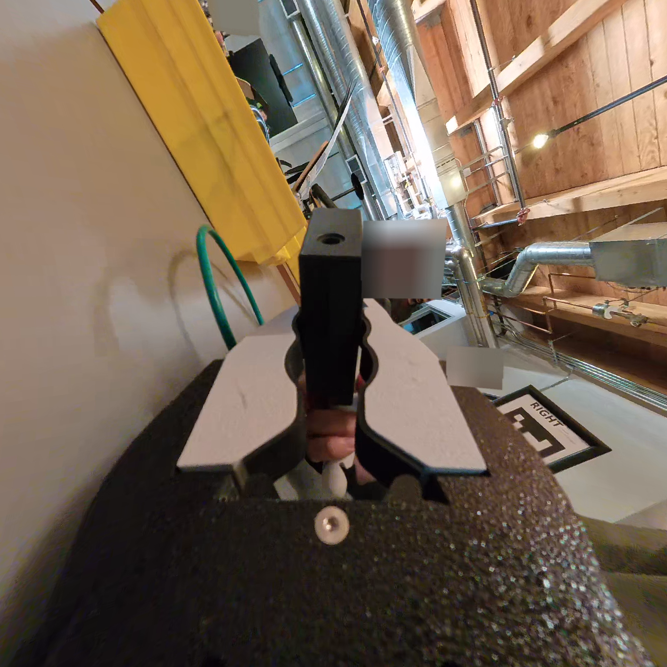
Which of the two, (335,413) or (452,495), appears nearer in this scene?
(452,495)

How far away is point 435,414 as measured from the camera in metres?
0.074

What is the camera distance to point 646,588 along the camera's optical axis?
21.5 centimetres

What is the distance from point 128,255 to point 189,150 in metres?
0.231

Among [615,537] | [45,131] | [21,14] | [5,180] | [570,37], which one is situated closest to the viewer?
[5,180]

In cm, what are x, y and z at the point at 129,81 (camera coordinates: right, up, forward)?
(-21.8, 27.0, 30.0)

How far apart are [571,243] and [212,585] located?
122.27 inches

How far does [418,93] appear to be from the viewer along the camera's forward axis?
314.0 centimetres

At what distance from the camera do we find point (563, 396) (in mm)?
3041

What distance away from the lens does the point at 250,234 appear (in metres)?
0.337

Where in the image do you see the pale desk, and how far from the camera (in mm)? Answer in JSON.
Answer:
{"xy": [72, 252], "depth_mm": 120}

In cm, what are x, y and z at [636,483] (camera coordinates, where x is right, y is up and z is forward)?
(229.4, -113.5, 211.8)

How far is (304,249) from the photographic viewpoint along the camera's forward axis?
10.0 cm

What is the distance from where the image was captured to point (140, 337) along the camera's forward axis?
0.135 meters

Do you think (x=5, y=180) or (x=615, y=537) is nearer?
(x=5, y=180)

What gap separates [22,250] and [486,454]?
0.530ft

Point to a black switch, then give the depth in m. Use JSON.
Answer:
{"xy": [330, 310], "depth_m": 0.109}

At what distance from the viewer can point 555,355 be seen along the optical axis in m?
3.283

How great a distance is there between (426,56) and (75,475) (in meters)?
5.067
